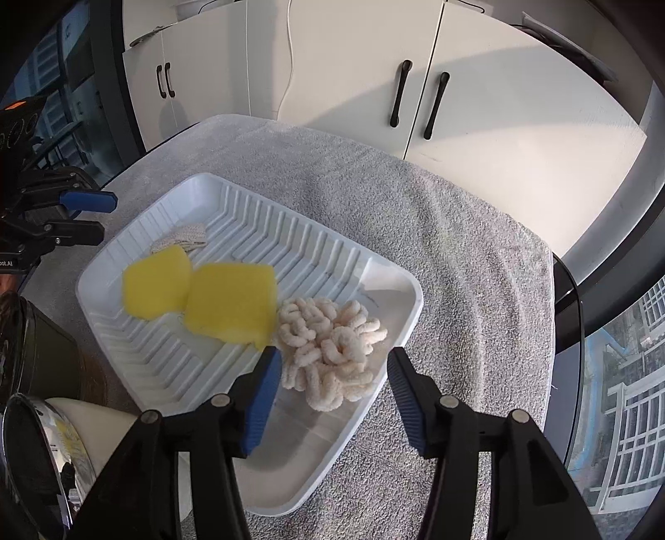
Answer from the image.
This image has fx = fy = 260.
Looking through the camera, the spot at pixel [414, 379] is about 3.5 inches away.
In this image, the depth of the spot at pixel [219, 87] is roughly 17.5 inches.
In the depth comparison of the spot at pixel [256, 386] and the spot at pixel [354, 266], the closer one is the spot at pixel [256, 386].
In this image, the depth of the spot at pixel [541, 382] is roughly 6.9 inches.
From the viewpoint of this photo, the spot at pixel [173, 378] is 6.2 inches away.
The spot at pixel [463, 295] has a depth from the camera of 8.4 inches.
